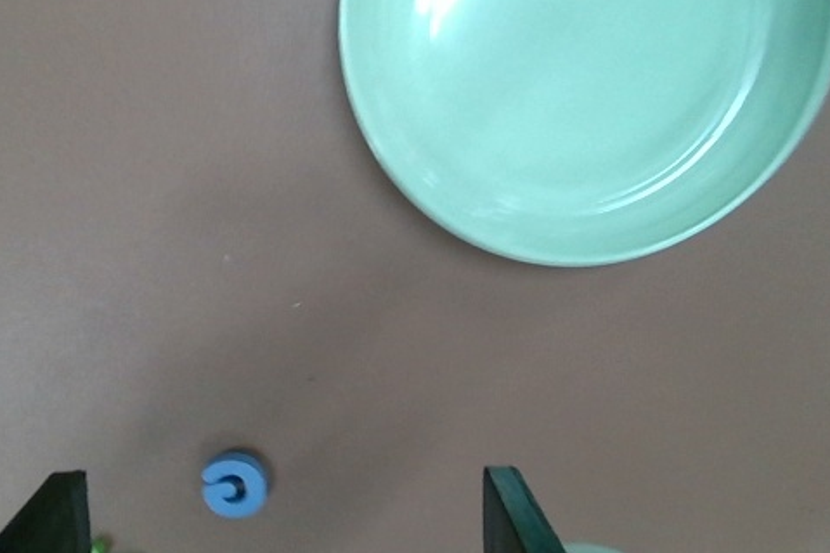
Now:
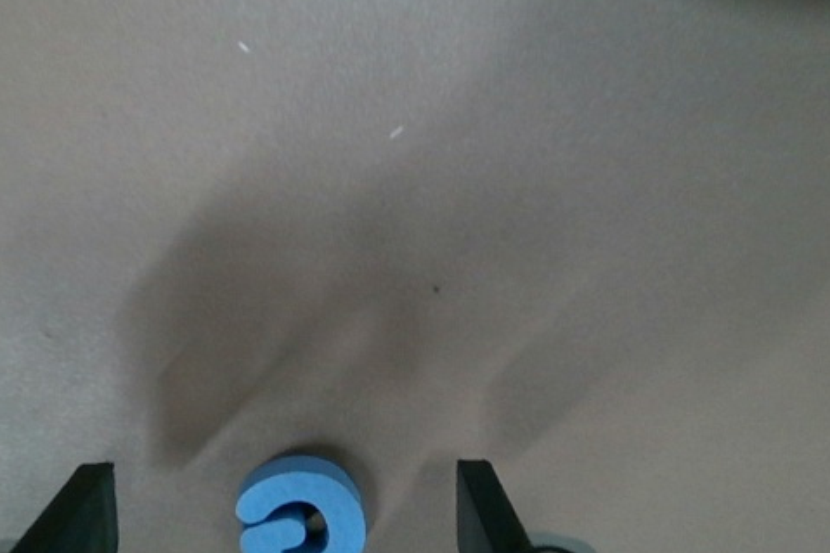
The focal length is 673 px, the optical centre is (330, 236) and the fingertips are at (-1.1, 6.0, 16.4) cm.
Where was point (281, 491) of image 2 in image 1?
[224, 469]
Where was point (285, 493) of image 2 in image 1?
[226, 470]
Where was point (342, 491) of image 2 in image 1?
[252, 471]
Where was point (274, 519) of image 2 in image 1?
[220, 482]
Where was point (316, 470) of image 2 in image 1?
[240, 460]
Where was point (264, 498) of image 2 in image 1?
[216, 472]
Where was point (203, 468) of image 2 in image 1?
[177, 453]
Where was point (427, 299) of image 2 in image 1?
[304, 383]
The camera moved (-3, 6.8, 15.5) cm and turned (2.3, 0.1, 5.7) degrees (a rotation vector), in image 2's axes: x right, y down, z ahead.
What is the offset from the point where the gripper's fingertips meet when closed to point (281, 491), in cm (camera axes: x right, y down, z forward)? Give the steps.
In image 1: (224, 469)
Lens distortion: small, but the point shifts too little to triangulate reliably
Depth by eye ≈ 15.8 cm
Right of the camera = (x − centre x) × depth / focal length = (281 − 330) × 15.8 / 673 = -1.2 cm
Down from the camera = (y − centre y) × depth / focal length = (491 − 236) × 15.8 / 673 = 6.0 cm
Offset = (right, down, depth) − fingertips = (-1.2, 6.0, 15.8) − (-1.1, 6.0, 16.4) = (-0.1, 0.0, -0.6) cm
Is that point where the fingertips would close? yes
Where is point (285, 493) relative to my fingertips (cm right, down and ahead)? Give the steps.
In image 1: (226, 470)
Lens distortion: small, but the point shifts too little to triangulate reliably
Depth by eye ≈ 15.8 cm
Right of the camera = (x − centre x) × depth / focal length = (285 − 330) × 15.8 / 673 = -1.1 cm
Down from the camera = (y − centre y) × depth / focal length = (493 − 236) × 15.8 / 673 = 6.0 cm
Offset = (right, down, depth) − fingertips = (-1.1, 6.0, 15.8) − (-1.1, 6.0, 16.4) = (0.0, 0.0, -0.6) cm
Is that point where the fingertips would close? yes
